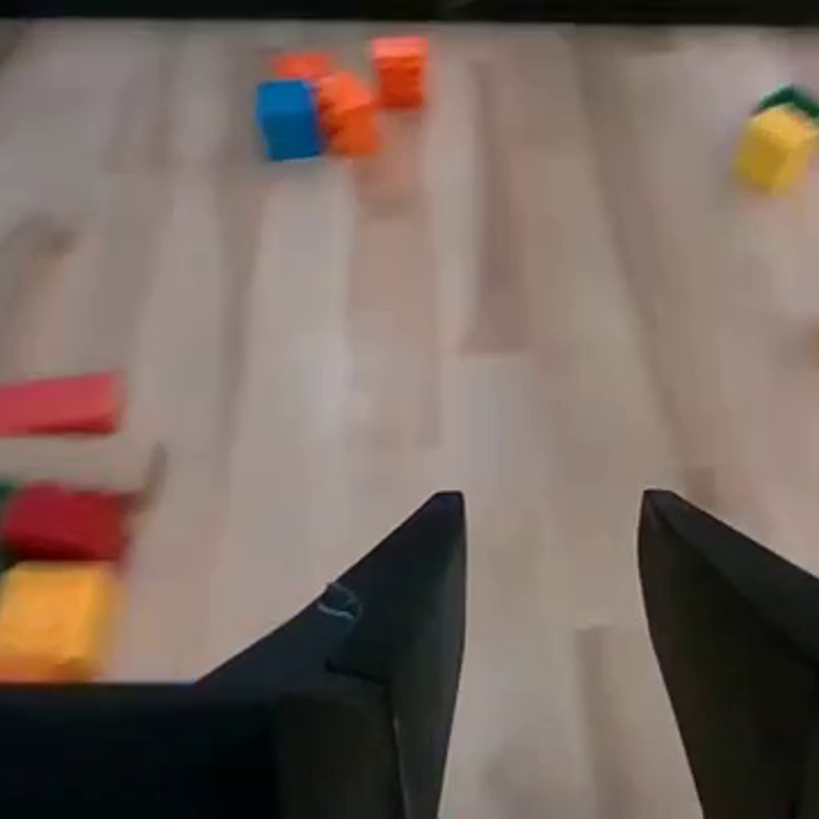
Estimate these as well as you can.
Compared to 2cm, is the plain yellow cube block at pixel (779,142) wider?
yes
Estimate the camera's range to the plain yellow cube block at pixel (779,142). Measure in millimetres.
396mm
